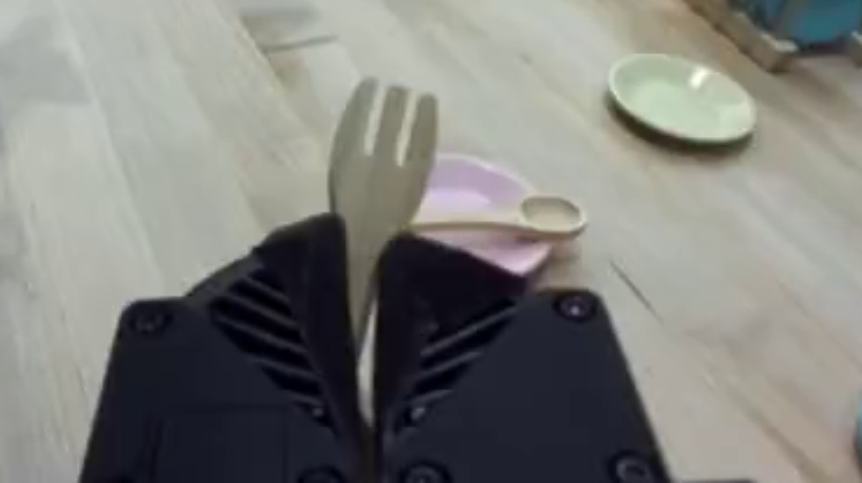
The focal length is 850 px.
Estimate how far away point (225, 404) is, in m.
0.138
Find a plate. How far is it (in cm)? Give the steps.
Pixel: (680, 96)
Edge pixels: (611, 76), (753, 123)
Size in the image = sqrt((753 - 611)^2 + (123 - 76)^2) = 150 px
True size ≈ 7.7 cm
Distance from the camera = focal length * true size / size in the image = 850 * 7.7 / 150 = 43.6 cm
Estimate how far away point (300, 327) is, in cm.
16.6
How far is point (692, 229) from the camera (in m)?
0.390
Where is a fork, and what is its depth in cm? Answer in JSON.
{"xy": [379, 178], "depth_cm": 19.6}
